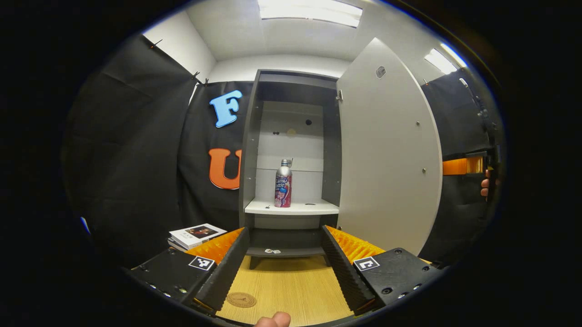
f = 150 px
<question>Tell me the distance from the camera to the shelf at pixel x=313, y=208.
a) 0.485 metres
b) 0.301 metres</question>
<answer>a</answer>
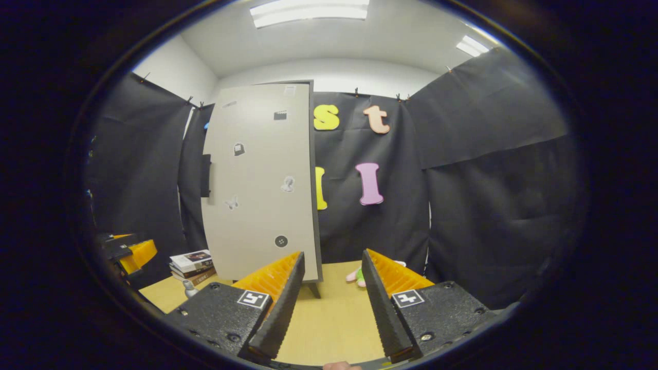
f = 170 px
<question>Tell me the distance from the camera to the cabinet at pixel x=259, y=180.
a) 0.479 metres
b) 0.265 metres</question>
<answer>a</answer>
